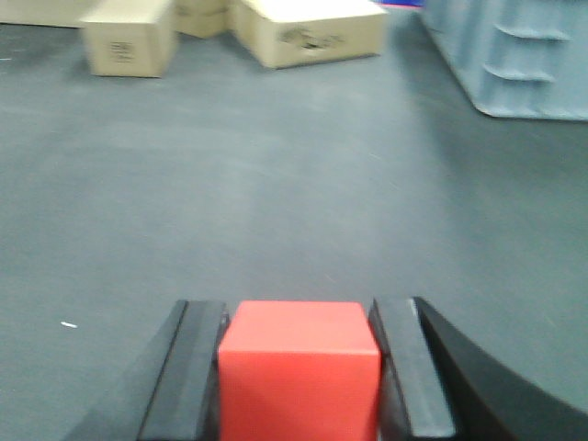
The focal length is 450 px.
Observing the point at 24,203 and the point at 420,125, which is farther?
the point at 420,125

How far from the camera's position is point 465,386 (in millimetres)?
81

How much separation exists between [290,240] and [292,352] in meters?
0.41

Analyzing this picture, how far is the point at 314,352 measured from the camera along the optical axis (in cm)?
9.3

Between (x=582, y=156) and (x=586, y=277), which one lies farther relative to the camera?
(x=582, y=156)

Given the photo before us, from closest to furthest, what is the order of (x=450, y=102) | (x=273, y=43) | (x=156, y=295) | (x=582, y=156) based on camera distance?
(x=156, y=295) < (x=582, y=156) < (x=450, y=102) < (x=273, y=43)

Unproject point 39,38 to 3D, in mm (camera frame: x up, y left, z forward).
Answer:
(338, 513, 927)

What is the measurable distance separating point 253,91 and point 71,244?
0.41 meters

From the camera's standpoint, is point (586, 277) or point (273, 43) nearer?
point (586, 277)

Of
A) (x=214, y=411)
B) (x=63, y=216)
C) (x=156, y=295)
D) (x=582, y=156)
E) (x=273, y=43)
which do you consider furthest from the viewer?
(x=273, y=43)

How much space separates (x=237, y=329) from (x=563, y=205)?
0.57 meters

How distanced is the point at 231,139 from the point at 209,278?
0.27 metres

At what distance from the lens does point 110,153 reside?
618 millimetres

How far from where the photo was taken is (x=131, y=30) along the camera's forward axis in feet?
2.46

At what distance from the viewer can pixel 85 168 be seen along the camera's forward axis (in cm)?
59.0

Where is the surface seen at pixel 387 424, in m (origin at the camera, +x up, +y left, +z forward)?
(-0.048, -0.021, 0.100)

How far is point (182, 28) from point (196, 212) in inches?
22.91

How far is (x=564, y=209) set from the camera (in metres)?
0.55

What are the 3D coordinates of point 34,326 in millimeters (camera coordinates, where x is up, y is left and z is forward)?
(-107, 228, 403)

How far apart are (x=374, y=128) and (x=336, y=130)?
58 mm

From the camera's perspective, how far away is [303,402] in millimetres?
94

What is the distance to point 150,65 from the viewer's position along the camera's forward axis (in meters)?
0.78

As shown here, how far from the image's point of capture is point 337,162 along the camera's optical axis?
61.8 cm
